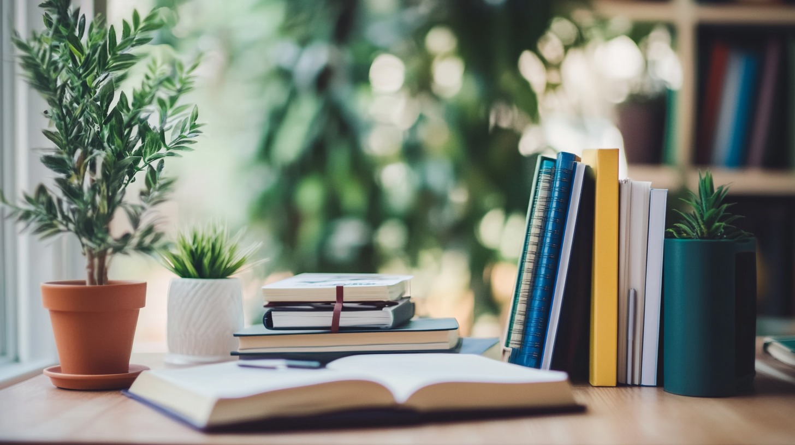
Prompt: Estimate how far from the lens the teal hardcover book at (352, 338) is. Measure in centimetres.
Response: Approximately 90.9 cm.

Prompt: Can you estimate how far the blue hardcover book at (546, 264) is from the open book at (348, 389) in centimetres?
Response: Approximately 26.1 cm.

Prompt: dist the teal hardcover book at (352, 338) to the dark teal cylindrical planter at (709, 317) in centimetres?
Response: Approximately 34.1 cm.

